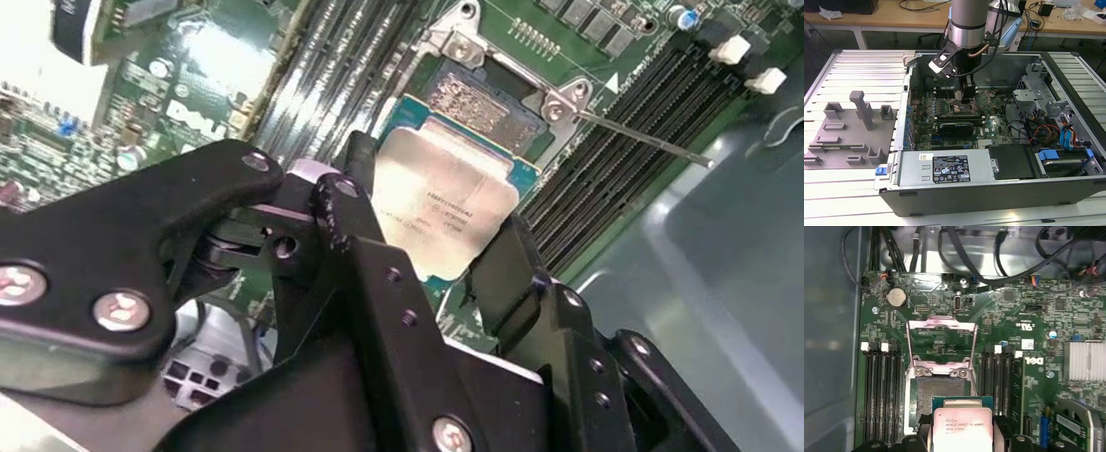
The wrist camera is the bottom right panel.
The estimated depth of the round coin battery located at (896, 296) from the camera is 8.8 inches.
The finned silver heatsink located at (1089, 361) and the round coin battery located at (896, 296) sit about 8.8 inches from each other.
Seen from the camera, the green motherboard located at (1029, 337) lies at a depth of 9.2 inches.
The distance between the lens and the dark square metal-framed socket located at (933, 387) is 8.7 inches.
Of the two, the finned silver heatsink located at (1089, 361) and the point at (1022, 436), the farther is the finned silver heatsink located at (1089, 361).
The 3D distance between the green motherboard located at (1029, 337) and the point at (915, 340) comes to 5.1 inches.
